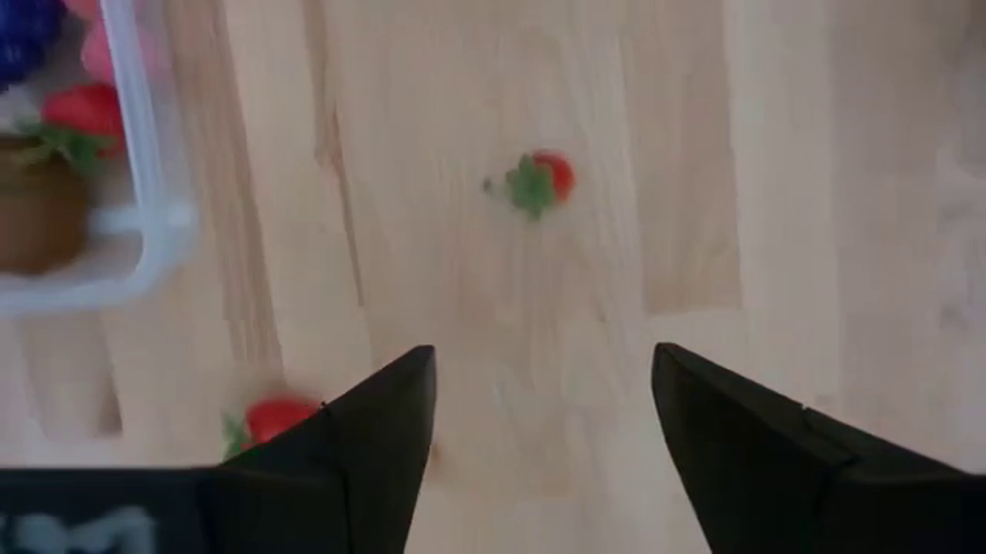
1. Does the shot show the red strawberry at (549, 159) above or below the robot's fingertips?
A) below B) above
B) above
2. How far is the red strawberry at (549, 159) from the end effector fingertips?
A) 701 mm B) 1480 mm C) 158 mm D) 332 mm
C) 158 mm
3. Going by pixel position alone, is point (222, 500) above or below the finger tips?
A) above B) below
B) below
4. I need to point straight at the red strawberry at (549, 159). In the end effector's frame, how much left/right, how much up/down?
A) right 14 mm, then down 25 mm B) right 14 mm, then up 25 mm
B) right 14 mm, then up 25 mm
